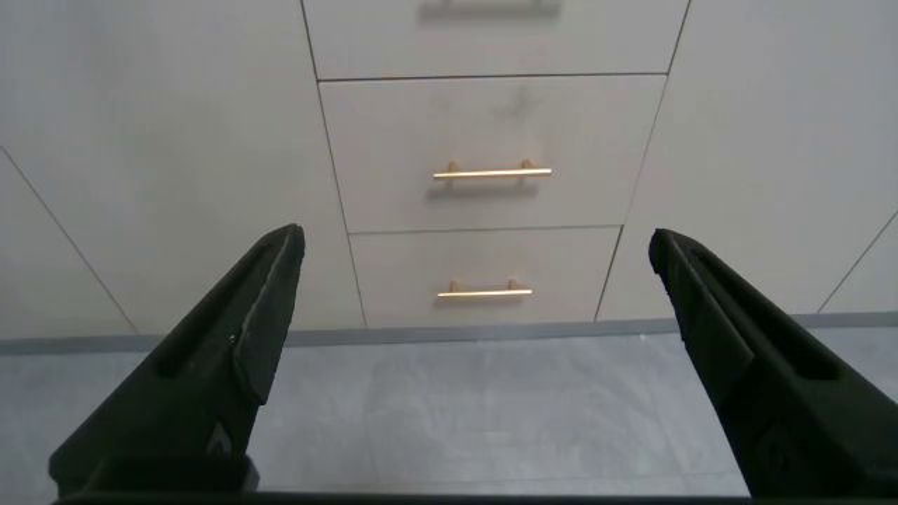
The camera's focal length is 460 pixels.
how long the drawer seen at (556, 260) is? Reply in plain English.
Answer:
About 16 in.
